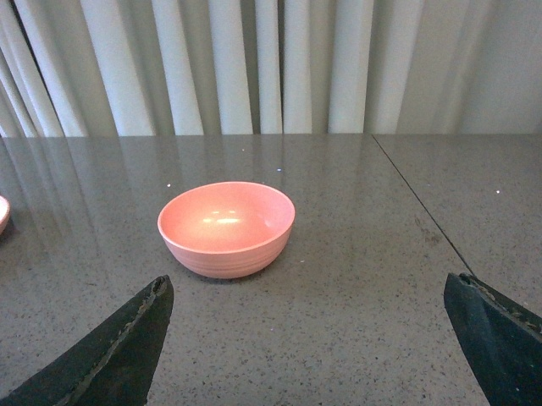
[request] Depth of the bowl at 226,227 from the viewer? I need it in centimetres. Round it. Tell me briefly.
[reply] Roughly 39 centimeters from the viewpoint.
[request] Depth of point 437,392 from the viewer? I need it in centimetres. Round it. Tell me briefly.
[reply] Roughly 23 centimeters from the viewpoint.
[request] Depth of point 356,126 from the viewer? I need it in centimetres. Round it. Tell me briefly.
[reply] Roughly 71 centimeters from the viewpoint.
